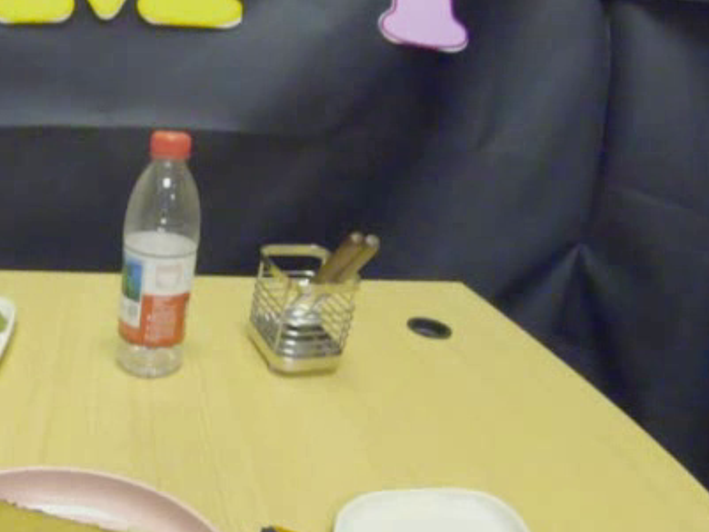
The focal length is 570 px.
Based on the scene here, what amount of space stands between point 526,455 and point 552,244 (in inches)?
26.86

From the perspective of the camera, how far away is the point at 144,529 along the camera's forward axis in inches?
11.31

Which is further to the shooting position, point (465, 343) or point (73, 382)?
point (465, 343)

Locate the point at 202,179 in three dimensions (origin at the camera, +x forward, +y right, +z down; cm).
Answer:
(81.9, -22.1, -14.9)

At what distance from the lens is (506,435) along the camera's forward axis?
1.690 feet

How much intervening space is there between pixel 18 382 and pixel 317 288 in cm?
28.3

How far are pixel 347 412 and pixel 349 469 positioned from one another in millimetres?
84

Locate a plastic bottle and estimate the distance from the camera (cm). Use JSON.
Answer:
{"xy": [158, 262], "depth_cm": 44.2}

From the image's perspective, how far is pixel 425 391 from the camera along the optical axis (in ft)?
1.860

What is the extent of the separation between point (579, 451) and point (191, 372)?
0.400 metres

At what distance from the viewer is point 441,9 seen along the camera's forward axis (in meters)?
0.872

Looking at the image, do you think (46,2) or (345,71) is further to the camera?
(345,71)

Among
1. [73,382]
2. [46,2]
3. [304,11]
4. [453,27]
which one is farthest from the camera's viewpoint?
[453,27]

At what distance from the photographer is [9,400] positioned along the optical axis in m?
0.389

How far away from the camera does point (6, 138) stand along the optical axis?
0.663 meters

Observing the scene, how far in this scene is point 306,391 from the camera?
0.528 m

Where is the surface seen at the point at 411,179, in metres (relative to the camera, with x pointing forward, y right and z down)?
(0.983, 0.105, -0.169)

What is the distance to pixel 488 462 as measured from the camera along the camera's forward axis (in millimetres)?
470
